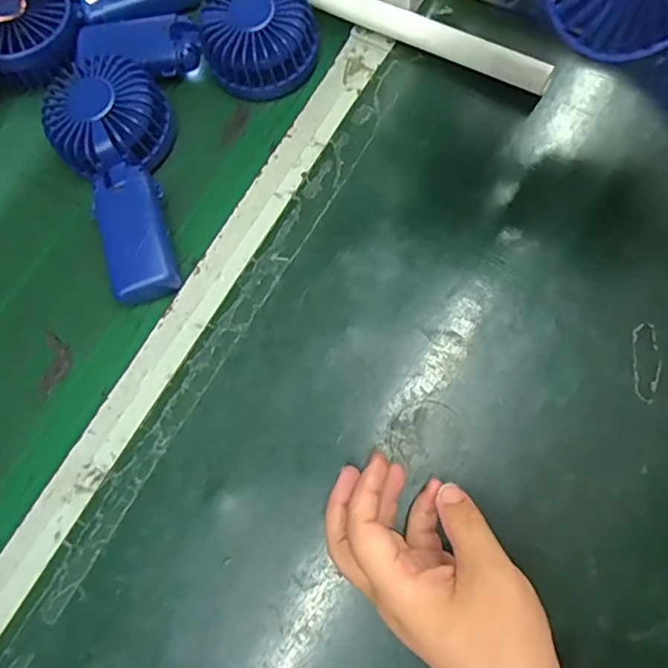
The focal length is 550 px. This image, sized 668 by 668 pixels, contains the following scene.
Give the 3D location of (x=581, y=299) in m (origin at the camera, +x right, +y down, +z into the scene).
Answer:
(0.161, -0.023, 0.360)

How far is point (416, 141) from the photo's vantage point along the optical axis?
15.74 inches

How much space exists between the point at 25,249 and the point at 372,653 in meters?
0.356

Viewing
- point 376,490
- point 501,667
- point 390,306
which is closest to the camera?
point 501,667

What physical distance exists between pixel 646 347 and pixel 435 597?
0.213 m

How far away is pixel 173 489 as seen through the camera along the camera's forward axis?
0.335m

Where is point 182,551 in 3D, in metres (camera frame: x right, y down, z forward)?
(-0.088, 0.127, 0.323)

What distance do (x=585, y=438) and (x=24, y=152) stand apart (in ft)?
1.479

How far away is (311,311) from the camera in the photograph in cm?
36.5

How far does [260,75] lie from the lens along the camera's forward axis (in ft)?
1.328

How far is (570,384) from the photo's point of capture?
0.345 meters

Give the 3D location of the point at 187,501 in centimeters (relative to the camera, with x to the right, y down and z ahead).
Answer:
(-8.8, 10.0, 33.3)

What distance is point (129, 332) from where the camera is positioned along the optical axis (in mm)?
381

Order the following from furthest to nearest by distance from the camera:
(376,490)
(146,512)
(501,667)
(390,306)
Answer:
(390,306), (146,512), (376,490), (501,667)

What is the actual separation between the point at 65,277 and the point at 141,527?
0.185 metres

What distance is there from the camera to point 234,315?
36.5 centimetres

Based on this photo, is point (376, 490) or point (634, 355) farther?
point (634, 355)

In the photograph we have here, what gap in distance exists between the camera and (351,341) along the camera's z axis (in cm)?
35.8

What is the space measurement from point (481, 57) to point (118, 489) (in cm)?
38.4

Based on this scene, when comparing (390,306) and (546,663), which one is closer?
(546,663)

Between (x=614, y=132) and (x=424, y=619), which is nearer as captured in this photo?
(x=424, y=619)

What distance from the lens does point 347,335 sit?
1.179 ft

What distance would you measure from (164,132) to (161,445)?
8.84 inches
